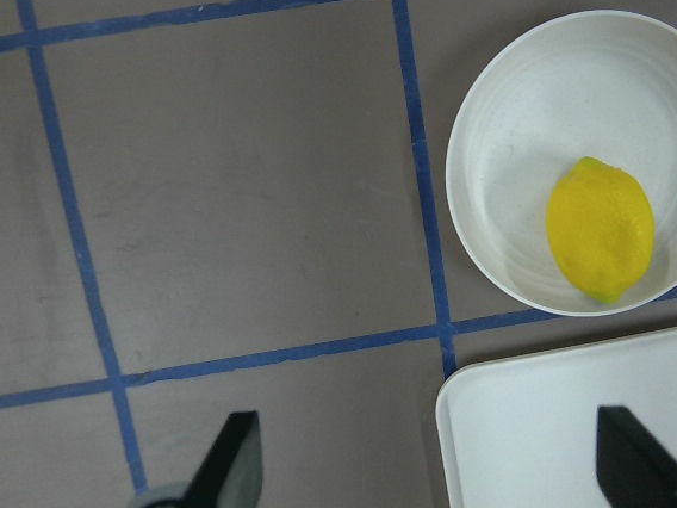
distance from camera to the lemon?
~13.1 inches
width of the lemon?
~2.9 inches
